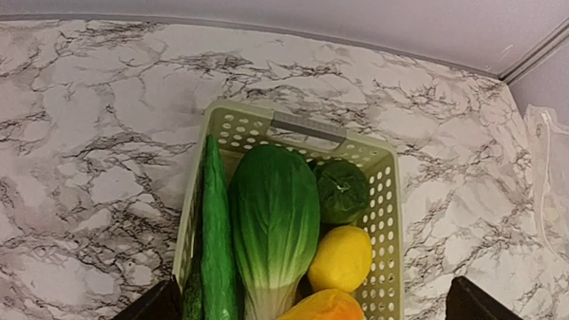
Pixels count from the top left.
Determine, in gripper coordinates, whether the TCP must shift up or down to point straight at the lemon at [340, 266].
down
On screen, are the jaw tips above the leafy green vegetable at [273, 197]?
no
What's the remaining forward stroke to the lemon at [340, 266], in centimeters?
15.1 centimeters
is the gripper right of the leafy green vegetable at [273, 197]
yes
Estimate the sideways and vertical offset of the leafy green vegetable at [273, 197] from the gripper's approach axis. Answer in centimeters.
3.4 centimeters left, then 8.1 centimeters down
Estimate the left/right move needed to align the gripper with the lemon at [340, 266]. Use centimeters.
2.8 centimeters right
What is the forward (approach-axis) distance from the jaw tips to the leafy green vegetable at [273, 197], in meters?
0.171 meters
